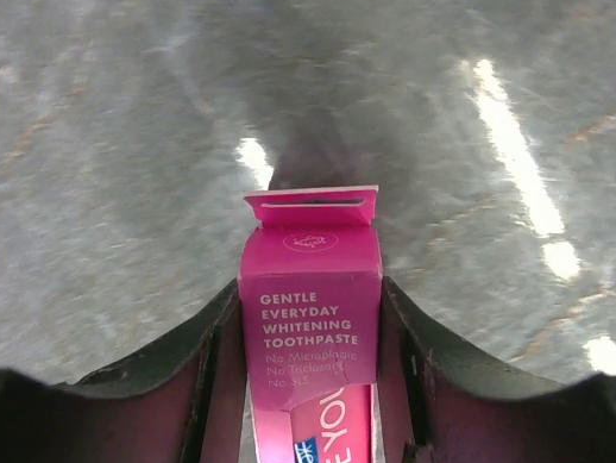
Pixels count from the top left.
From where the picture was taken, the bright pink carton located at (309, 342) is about 12.2 cm away.
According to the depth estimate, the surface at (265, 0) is 12.9 cm from the camera.
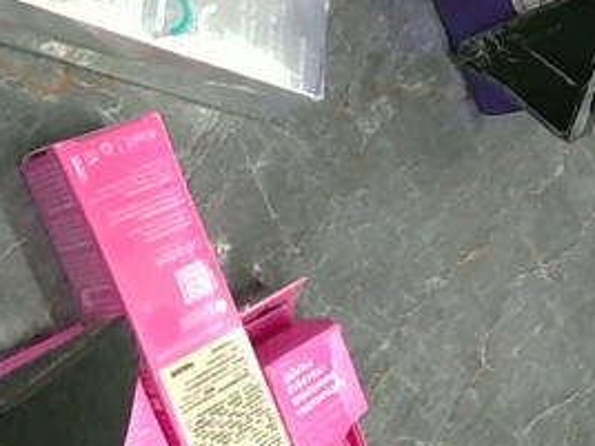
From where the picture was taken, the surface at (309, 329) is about 31.8 cm away.
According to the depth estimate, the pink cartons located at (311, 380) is 30.8 cm from the camera.
